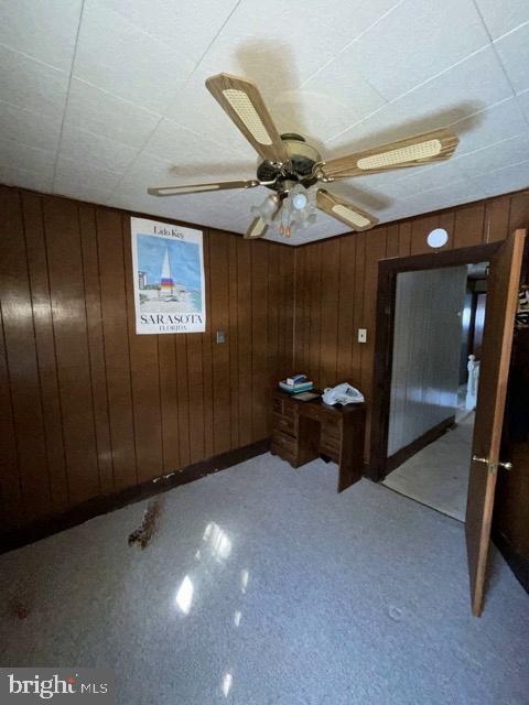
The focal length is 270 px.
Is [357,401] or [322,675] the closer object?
[322,675]

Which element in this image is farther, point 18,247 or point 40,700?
point 18,247

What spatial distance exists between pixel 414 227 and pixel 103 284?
2427 millimetres

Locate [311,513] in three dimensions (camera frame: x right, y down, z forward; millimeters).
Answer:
(359, 1238, 2088)

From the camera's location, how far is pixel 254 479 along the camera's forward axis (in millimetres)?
2533

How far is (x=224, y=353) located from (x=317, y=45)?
83.8 inches

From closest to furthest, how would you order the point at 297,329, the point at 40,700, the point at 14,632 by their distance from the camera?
the point at 40,700 → the point at 14,632 → the point at 297,329

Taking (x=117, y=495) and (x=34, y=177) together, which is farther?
(x=117, y=495)

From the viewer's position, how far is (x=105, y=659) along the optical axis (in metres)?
1.19

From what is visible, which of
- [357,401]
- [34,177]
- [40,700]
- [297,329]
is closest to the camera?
[40,700]

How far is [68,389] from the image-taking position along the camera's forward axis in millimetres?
1897

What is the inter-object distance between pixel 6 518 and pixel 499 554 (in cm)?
319

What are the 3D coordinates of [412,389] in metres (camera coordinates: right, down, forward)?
(1.57, 0.39, 2.88)

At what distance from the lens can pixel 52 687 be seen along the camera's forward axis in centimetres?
110

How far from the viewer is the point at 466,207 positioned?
1.91m

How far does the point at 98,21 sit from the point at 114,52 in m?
0.09

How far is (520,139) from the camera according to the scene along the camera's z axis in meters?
1.21

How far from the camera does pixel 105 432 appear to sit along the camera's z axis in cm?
206

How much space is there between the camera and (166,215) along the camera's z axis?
213 cm

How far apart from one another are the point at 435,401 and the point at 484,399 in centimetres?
199

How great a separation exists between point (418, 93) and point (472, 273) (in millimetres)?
4976

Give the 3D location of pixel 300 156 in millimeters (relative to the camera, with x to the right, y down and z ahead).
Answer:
(133, -728, 1014)

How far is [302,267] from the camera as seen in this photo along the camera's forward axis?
302 centimetres
